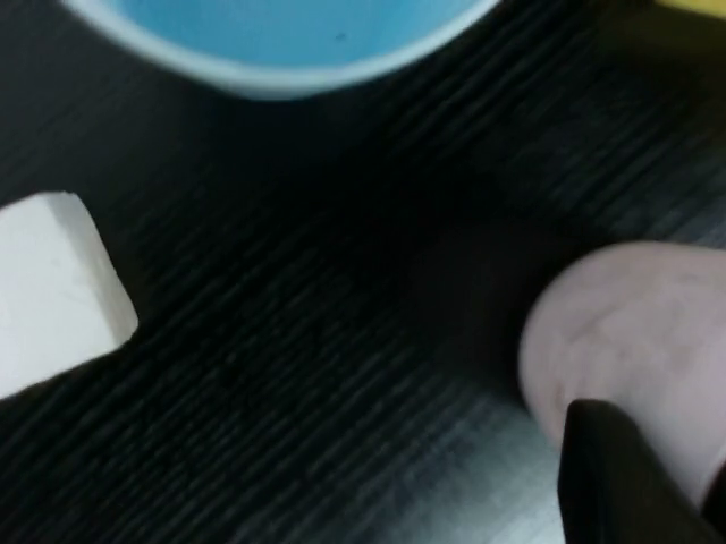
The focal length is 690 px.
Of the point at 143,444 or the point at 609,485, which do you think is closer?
the point at 609,485

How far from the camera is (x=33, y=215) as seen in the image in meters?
0.168

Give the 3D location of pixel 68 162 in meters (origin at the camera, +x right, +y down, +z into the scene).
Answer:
(-0.081, -0.032, 0.191)

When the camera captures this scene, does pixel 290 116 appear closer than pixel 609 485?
No

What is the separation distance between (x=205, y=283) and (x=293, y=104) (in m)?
0.058

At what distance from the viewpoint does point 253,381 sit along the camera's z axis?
201 mm

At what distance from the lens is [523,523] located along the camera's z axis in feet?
0.689

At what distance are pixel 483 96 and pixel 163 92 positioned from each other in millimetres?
92

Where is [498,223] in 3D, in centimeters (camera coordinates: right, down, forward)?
(4.0, -1.7, 20.6)

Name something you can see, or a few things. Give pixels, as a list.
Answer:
- white block [56, 295]
- pink cup [635, 328]

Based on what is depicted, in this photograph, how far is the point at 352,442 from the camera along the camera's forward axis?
206 millimetres

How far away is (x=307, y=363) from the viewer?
0.203 metres

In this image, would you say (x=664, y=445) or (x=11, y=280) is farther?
(x=11, y=280)

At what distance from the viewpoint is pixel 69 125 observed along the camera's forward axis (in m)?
0.191

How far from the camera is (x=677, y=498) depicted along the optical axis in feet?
0.279

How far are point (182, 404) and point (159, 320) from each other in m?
0.025

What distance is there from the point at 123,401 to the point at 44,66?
9.5cm

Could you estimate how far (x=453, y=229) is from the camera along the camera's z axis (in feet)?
0.673
